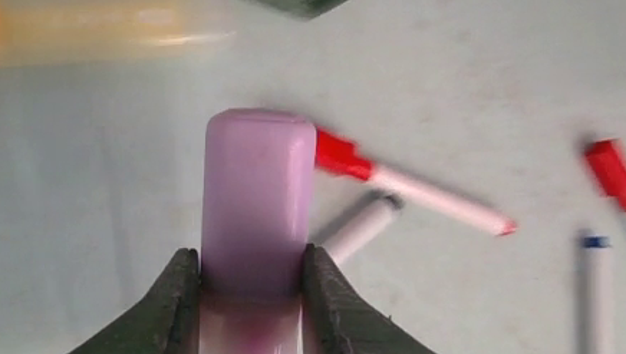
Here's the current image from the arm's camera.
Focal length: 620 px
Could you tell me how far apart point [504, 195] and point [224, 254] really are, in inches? Estimated: 6.7 in.
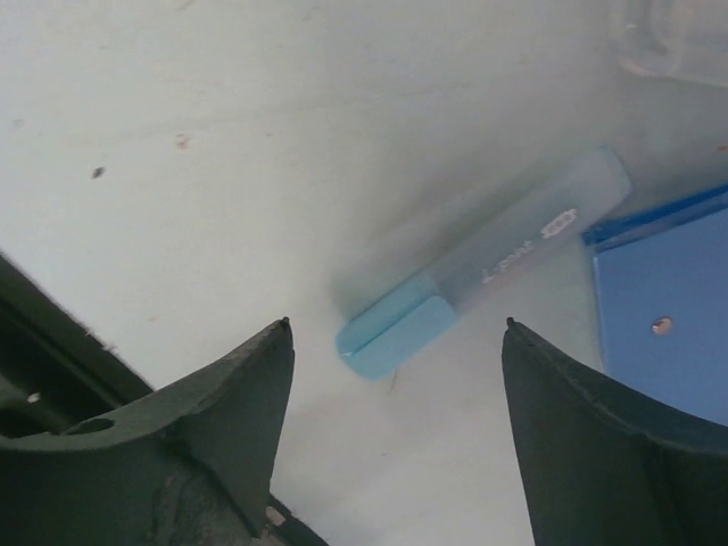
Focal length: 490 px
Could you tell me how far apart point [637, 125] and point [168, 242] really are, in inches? Estimated: 6.5 in.
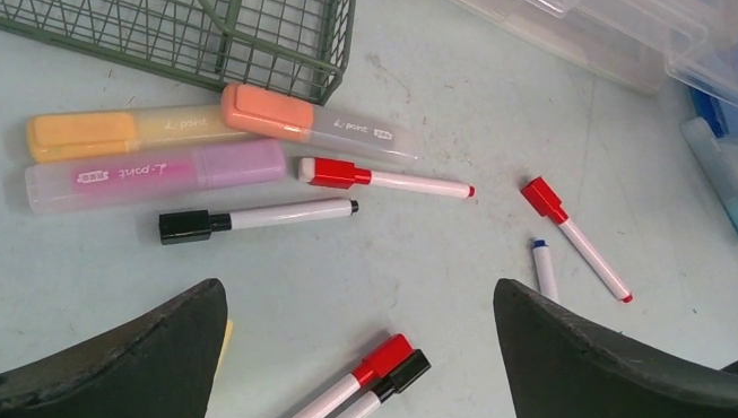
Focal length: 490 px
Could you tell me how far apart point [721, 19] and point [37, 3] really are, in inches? Estimated: 15.1 in.
